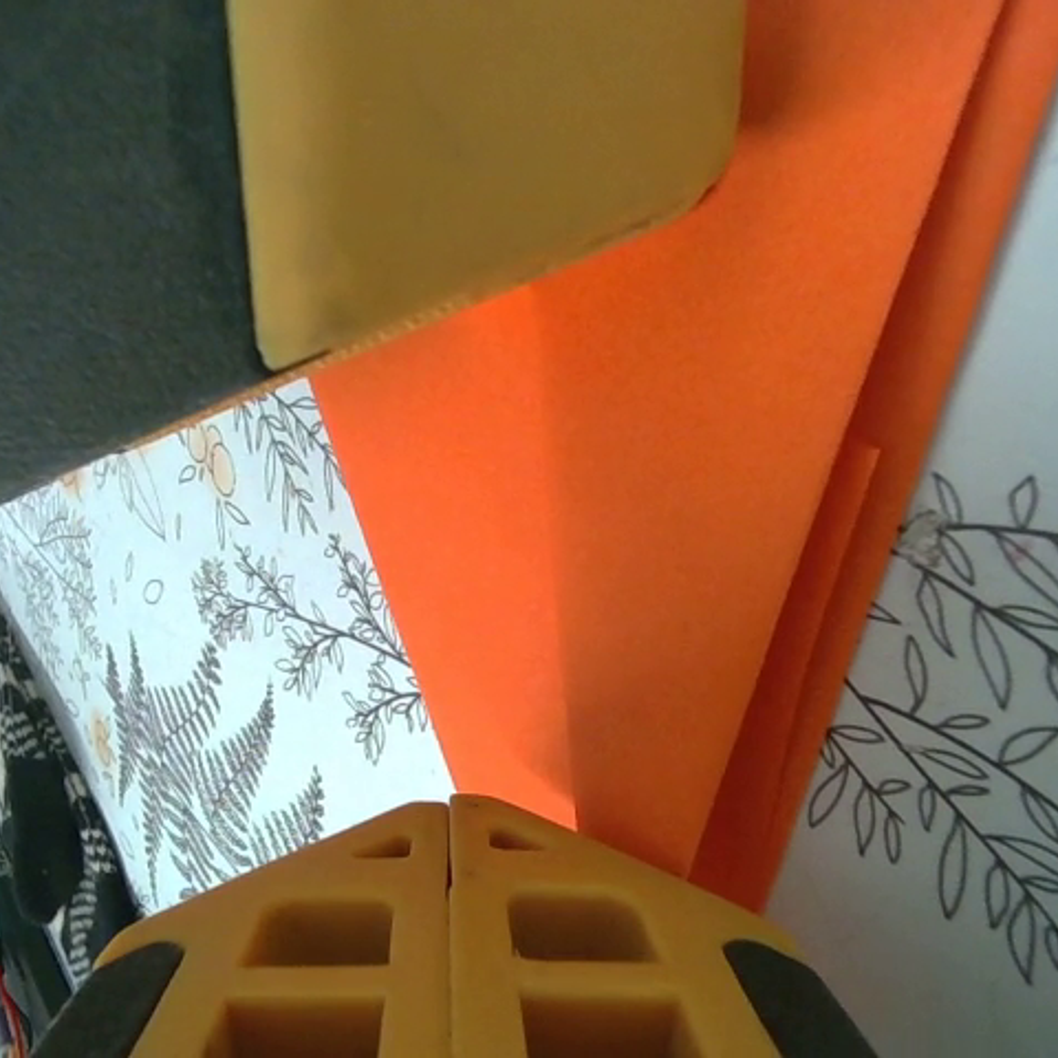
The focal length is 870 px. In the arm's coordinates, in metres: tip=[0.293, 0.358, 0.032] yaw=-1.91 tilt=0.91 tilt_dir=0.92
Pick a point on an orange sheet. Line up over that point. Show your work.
Orange sheet: at (587, 463)
Going straight down, the gripper lands at: (549, 797)
Error right in the picture ≈ 0.005 m
Error up in the picture ≈ 0.040 m
Picture right, in the arm's axes = (cos(yaw), sin(yaw)) = (cos(-1.91), sin(-1.91)) = (-0.333, -0.943)
Picture up, in the arm's axes = (-sin(yaw), cos(yaw)) = (0.943, -0.333)
Move = error right × picture right + error up × picture up = 0.005 × (-0.333, -0.943) + 0.040 × (0.943, -0.333) = (0.036, -0.018) m
Goal = tip + move = (0.293, 0.358) + (0.036, -0.018) = (0.329, 0.340) m
Distance to move = √(0.036² + (-0.018)²) = 0.040 m
Lined up already (within 0.02 m)? 0.040 ≥ 0.02, so no
